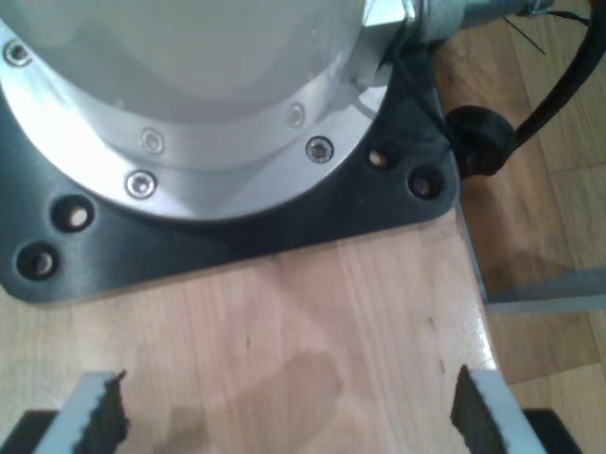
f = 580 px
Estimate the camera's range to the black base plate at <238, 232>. Depth: 16.6 cm.
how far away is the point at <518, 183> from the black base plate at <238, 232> Approximately 103.8 cm.
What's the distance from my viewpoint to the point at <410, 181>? Its depth is about 19.0 cm.
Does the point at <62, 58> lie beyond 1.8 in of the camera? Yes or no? Yes.
